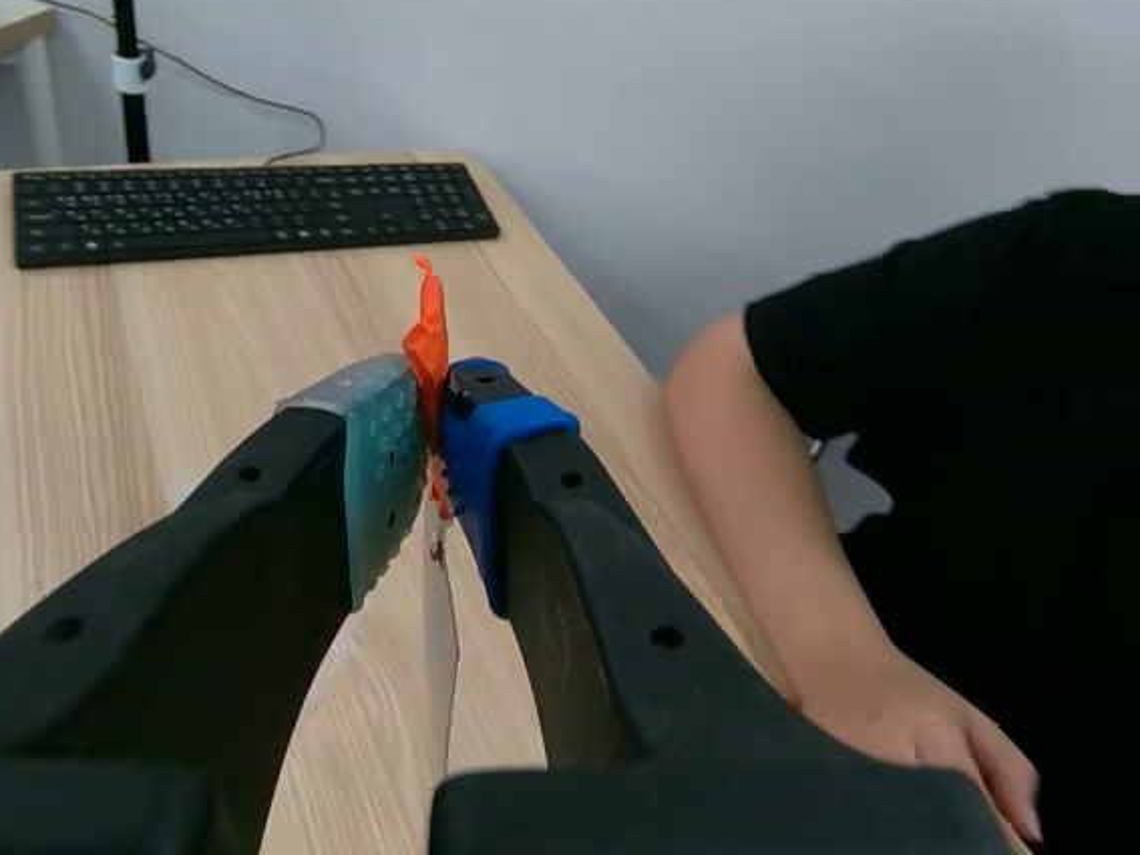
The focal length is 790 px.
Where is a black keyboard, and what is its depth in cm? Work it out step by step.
Pixel: (75, 216)
Endpoints: (15, 220), (481, 197)
Size in the image = √((481 - 15)² + (220 - 197)²) = 467 px
Actual size ≈ 40.9 cm
Distance = focal length × actual size / size in the image = 790 × 40.9 / 467 = 69.2 cm
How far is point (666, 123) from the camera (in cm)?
79.5
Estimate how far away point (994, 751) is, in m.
0.39
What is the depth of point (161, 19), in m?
0.88
